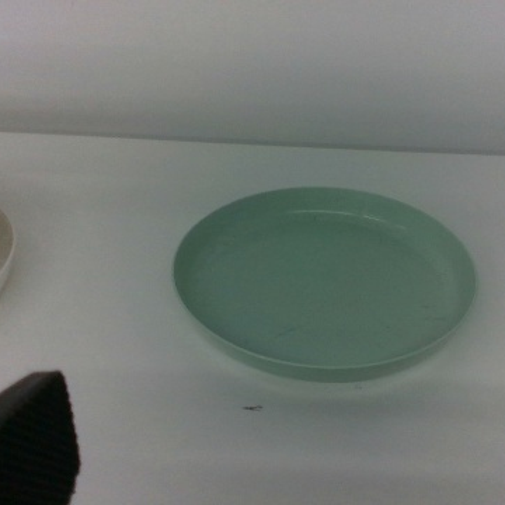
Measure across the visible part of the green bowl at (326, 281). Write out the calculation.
Real size ≈ 18.8 cm
Edge pixels: (174, 259), (467, 308)
Size in pixels = √((467 - 174)² + (308 - 259)²) = 297 px
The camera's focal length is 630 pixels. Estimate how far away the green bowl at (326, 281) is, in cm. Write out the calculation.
Depth = focal length × real size / size in pixels = 630 × 18.8 / 297 = 39.9 cm
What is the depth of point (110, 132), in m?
0.634
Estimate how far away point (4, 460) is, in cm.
9.4
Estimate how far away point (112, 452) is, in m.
0.301
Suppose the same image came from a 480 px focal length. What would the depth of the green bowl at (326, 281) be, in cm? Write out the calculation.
Depth = focal length × real size / size in pixels = 480 × 18.8 / 297 = 30.4 cm
